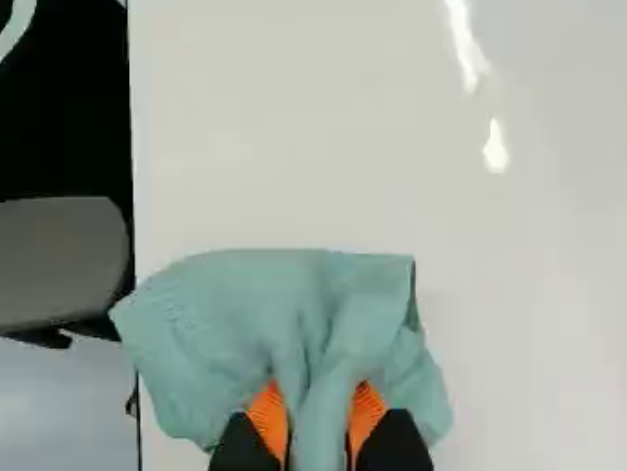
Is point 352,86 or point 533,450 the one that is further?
point 352,86

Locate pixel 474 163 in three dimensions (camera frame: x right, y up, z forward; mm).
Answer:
(112, 48, 317)

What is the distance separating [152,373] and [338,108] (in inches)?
9.82

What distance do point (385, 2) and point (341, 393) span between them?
349 millimetres

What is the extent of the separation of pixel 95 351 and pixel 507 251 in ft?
3.422

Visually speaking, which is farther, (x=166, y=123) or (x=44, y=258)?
(x=166, y=123)

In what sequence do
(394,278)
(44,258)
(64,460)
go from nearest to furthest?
1. (394,278)
2. (44,258)
3. (64,460)

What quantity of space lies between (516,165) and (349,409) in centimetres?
24.9

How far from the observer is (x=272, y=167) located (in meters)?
0.329

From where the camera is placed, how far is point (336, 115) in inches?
13.53

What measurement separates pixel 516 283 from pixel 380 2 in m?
0.251

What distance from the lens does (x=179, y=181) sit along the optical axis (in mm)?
330

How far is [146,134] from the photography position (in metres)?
0.351

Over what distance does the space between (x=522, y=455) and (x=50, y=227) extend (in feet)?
1.116

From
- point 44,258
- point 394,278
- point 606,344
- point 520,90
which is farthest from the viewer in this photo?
point 520,90

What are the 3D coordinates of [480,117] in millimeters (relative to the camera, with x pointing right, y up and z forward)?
(119, 81, 333)

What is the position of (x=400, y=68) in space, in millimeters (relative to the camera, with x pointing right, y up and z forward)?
(65, 121, 358)

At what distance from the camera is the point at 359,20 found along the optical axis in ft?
1.250

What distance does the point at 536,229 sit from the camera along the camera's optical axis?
292 millimetres

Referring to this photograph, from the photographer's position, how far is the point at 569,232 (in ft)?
0.948

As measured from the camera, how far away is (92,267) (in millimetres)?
297

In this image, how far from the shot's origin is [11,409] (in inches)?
39.34

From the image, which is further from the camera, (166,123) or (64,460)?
(64,460)
